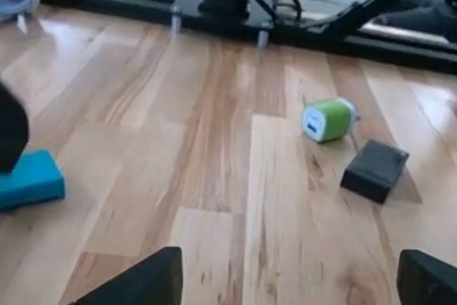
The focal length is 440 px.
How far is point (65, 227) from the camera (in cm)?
25.0
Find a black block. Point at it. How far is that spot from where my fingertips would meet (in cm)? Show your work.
Where the fingertips would meet: pixel (294, 276), depth ≈ 11.0 cm
Black block: pixel (373, 171), depth ≈ 32.4 cm
Forward = object depth - fingertip depth = 32.4 - 11.0 = 21.4 cm
Right of the fingertips ≈ 7.8 cm
Down from the fingertips ≈ -4.0 cm
Distance = sqrt(forward^2 + right^2 + down^2) = sqrt(21.4^2 + 7.8^2 + (-4.0)^2) = 23.1 cm
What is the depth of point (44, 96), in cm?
36.2
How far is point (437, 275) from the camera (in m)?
0.09
